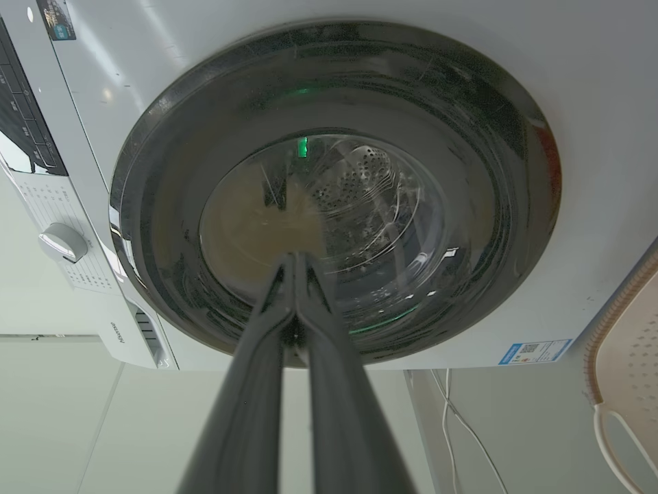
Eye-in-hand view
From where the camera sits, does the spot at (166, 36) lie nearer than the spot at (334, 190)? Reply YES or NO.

YES

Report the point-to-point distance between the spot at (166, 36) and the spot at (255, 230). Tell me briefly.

The estimated distance from the spot at (255, 230) to the spot at (166, 36) is 0.236 m.

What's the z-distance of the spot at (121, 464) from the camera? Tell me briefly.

The z-distance from the camera to the spot at (121, 464) is 1.127 m.

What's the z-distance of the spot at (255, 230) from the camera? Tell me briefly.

From where the picture was taken, the spot at (255, 230) is about 0.442 m away.

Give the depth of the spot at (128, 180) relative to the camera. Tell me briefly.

Seen from the camera, the spot at (128, 180) lies at a depth of 0.304 m.

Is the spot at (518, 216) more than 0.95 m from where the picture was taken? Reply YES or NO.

NO

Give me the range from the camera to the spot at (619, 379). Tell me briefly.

Looking through the camera, the spot at (619, 379) is about 0.471 m away.

